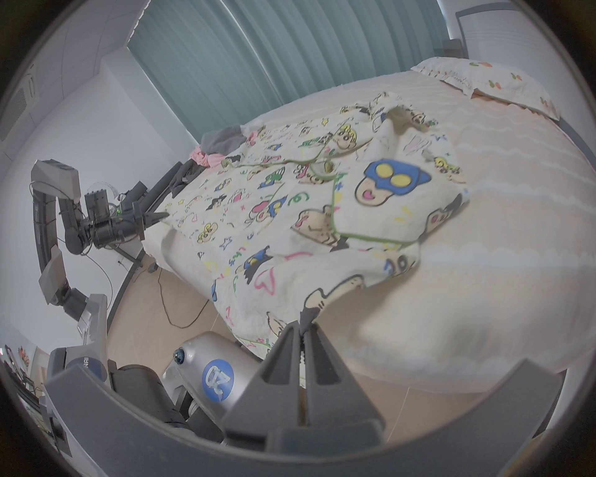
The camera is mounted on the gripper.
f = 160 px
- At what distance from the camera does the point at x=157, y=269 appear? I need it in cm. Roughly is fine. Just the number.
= 137
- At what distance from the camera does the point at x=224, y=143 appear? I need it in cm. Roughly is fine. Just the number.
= 55
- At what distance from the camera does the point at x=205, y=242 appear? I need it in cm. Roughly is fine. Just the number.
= 22
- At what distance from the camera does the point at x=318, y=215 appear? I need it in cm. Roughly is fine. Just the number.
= 13
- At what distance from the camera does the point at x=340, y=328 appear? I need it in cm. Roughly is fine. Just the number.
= 10
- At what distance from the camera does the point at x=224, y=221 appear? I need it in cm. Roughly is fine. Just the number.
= 24
